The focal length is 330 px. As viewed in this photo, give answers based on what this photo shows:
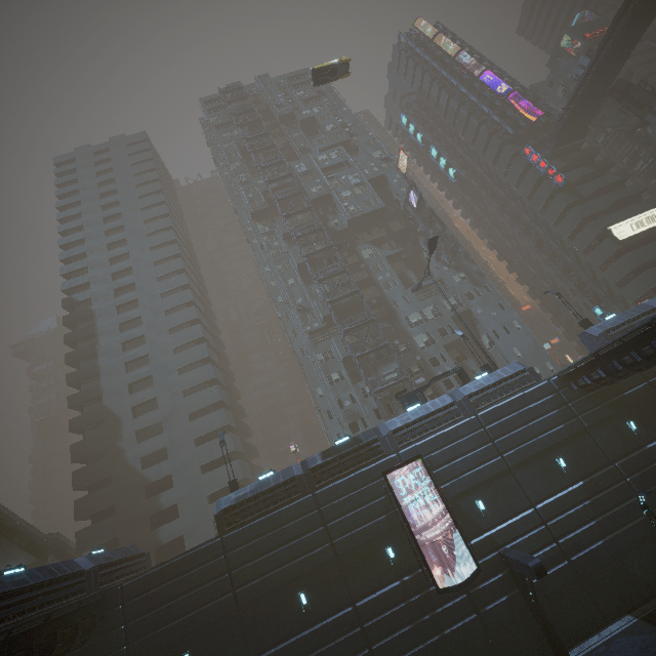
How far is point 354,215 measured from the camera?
4616 centimetres

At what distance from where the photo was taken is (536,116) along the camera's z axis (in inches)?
2036

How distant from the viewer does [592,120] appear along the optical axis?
49.2 metres

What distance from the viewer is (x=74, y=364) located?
41875 mm

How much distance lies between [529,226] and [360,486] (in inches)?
2041

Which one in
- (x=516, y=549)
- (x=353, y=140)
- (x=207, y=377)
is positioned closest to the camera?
(x=516, y=549)

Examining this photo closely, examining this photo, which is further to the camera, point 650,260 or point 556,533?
point 650,260

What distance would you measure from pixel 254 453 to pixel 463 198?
60725 millimetres

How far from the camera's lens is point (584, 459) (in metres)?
20.9

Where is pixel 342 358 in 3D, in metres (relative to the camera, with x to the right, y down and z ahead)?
(1.74, 3.53, 38.31)

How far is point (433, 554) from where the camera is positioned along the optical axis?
62.4 ft

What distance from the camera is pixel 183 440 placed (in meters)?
36.3

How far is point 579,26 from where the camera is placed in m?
63.4

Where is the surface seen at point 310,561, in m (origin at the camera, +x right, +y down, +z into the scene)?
(-1.04, 13.50, 18.98)

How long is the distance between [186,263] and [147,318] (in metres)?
11.4

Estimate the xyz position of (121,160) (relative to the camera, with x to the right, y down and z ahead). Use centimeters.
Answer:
(-3697, -3000, 5872)

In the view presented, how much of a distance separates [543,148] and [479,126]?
11056 mm

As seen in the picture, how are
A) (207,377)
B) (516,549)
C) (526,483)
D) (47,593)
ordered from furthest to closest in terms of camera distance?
(207,377) > (526,483) > (516,549) > (47,593)

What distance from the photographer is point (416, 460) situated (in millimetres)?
21328

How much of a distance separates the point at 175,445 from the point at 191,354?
35.4 ft

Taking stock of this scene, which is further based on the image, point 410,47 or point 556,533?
point 410,47

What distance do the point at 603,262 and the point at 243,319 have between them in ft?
223

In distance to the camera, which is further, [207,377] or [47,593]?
[207,377]
